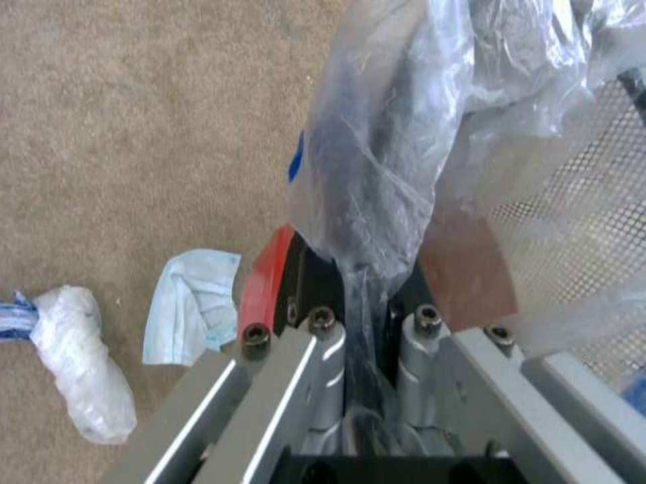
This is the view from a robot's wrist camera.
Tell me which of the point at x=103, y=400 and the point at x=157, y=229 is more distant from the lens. the point at x=157, y=229
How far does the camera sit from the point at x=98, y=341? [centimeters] 33.9 centimeters
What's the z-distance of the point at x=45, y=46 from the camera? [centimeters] 39.5 centimeters
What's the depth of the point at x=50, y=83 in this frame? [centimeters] 39.1 centimeters
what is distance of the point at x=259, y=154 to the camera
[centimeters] 46.6 centimeters
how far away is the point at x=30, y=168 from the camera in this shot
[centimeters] 37.2 centimeters
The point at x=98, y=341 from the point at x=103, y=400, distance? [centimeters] 4.6 centimeters
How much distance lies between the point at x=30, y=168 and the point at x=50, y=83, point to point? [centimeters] 8.2 centimeters
